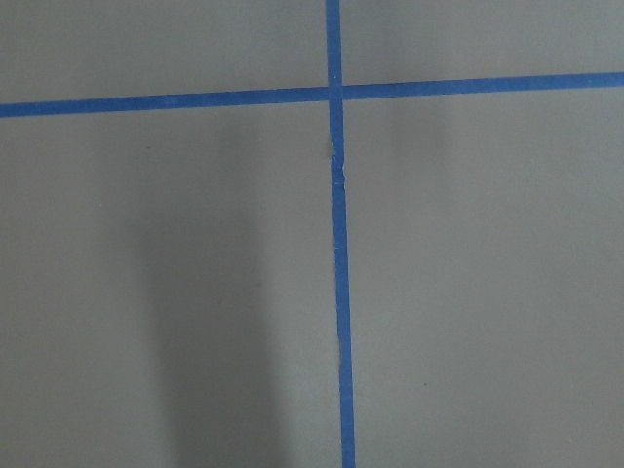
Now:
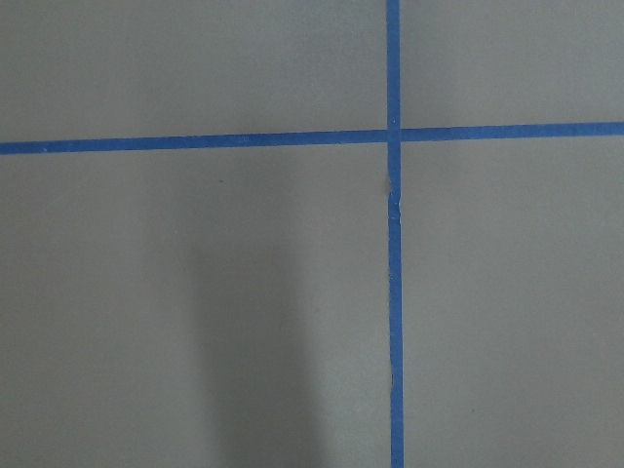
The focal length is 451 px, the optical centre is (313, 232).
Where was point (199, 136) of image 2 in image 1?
[123, 97]
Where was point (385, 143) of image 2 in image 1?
[326, 102]
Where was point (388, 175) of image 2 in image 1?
[331, 137]
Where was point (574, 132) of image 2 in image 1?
[527, 86]
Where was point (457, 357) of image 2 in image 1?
[408, 328]
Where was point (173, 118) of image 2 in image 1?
[93, 78]
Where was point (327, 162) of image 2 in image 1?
[264, 123]
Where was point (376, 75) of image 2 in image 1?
[315, 27]
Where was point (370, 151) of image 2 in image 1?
[310, 111]
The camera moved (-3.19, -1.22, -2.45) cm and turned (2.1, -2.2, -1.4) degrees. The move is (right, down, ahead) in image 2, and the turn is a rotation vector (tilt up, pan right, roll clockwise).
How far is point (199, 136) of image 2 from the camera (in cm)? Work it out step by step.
In image 1: (123, 97)
Lens distortion: small
Without the rotation = (123, 97) rotated by (-2.1, 2.2, 1.4) degrees = (148, 112)
Shift in x = 148 - 199 = -51 px
Pixels from centre = 148 - 313 = -165 px
Depth = (focal length * move right - pixels from centre * move ahead) / shift = (451 * (-3.19) - (-165) * (-2.45)) / (-51) = (-1438.69 - 404.25) / (-51) = -1842.94 / (-51) = 36.1 cm
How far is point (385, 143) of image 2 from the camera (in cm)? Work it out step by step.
In image 1: (326, 102)
Lens distortion: small
Without the rotation = (326, 102) rotated by (-2.1, 2.2, 1.4) degrees = (346, 120)
Shift in x = 346 - 385 = -39 px
Pixels from centre = 346 - 313 = 33 px
Depth = (focal length * move right - pixels from centre * move ahead) / shift = (451 * (-3.19) - 33 * (-2.45)) / (-39) = (-1438.69 - (-80.85)) / (-39) = -1357.84 / (-39) = 34.8 cm
